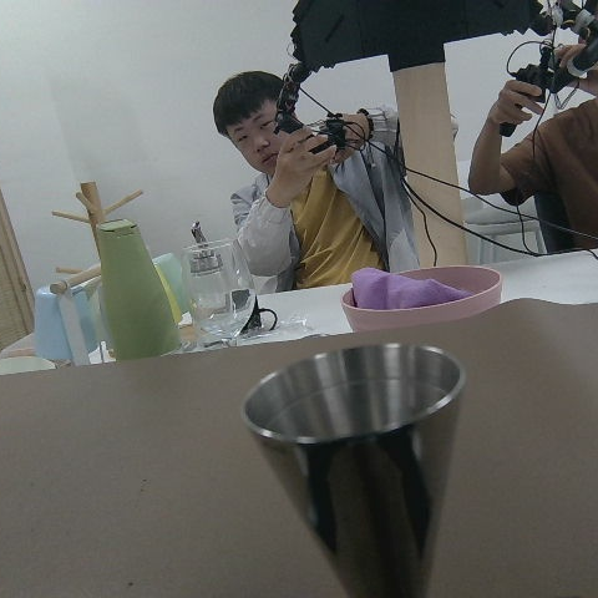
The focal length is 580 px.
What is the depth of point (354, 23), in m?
1.023
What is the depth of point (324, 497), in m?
0.111
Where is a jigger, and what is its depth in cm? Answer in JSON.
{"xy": [358, 461], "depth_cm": 10.4}
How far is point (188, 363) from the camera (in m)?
0.538
